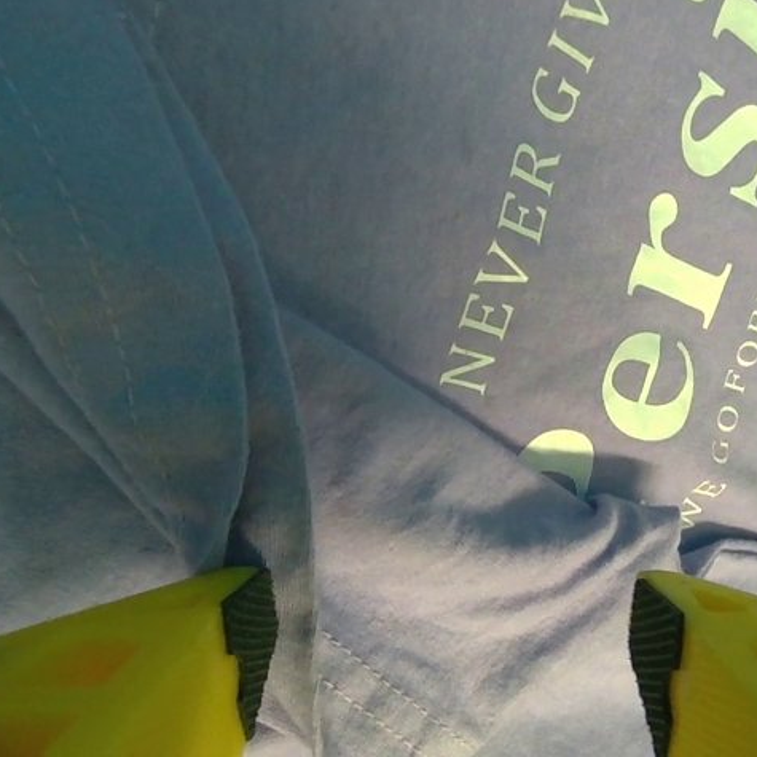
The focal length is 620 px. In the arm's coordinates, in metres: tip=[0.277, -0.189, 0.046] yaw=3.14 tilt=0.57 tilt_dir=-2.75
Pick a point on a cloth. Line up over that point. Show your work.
Cloth: pixel (456, 534)
Where the gripper would land: (379, 528)
Offset right in the picture ≈ 0.015 m
Offset up in the picture ≈ -0.005 m
Picture right, in the arm's axes = (cos(yaw), sin(yaw)) = (cos(3.14), sin(3.14)) = (-1.000, 0.002)
Picture up, in the arm's axes = (-sin(yaw), cos(yaw)) = (-0.002, -1.000)
Move = offset right × picture right + offset up × picture up = 0.015 × (-1.000, 0.002) + (-0.005) × (-0.002, -1.000) = (-0.015, 0.005) m
Target = tip + move = (0.277, -0.189) + (-0.015, 0.005) = (0.262, -0.184) m
Length of the move = √((-0.015)² + 0.005²) = 0.016 m
Lined up before the move (within 0.02 m)? 0.016 < 0.02, so yes
